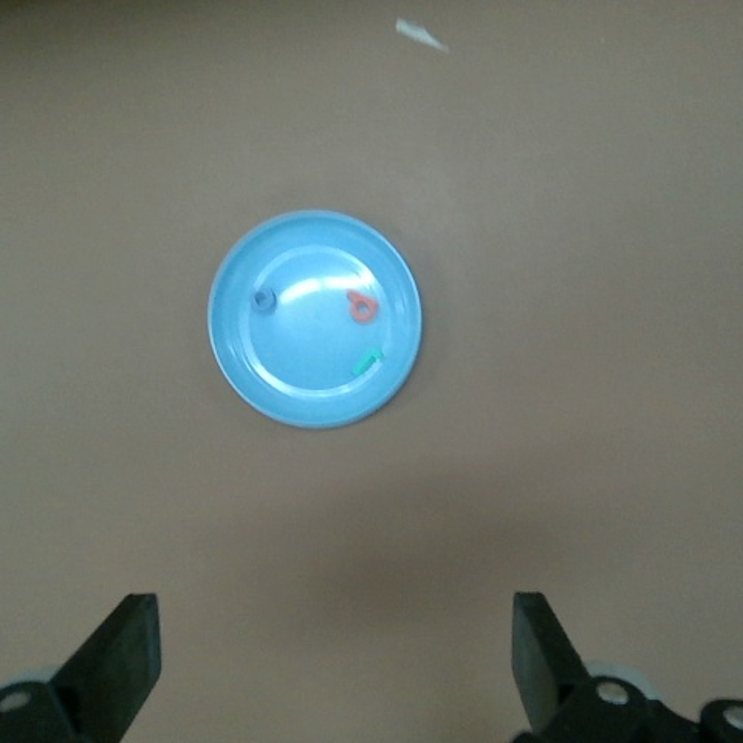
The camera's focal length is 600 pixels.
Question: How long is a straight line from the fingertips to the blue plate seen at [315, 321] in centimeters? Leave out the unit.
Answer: 43

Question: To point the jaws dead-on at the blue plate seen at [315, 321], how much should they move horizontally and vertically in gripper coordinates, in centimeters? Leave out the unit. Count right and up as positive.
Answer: -5, 8

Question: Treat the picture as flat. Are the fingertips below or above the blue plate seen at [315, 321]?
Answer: below

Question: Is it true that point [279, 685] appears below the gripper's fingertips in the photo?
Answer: yes

